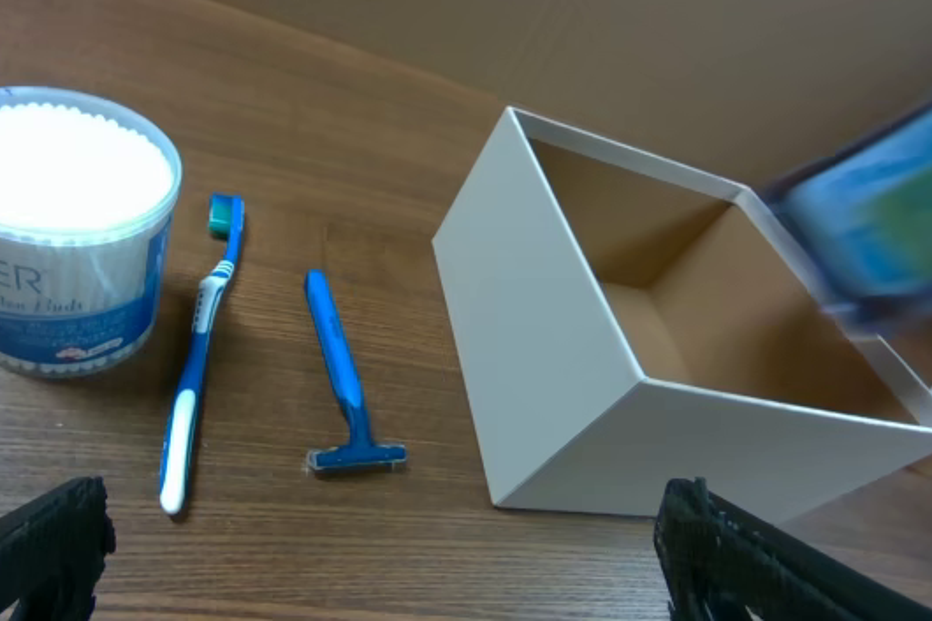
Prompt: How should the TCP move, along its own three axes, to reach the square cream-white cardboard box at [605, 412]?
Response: right by 78 millimetres / down by 52 millimetres / forward by 96 millimetres

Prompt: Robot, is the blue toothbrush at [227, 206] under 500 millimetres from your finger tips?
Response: yes

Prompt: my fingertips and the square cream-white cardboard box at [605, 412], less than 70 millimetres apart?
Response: no

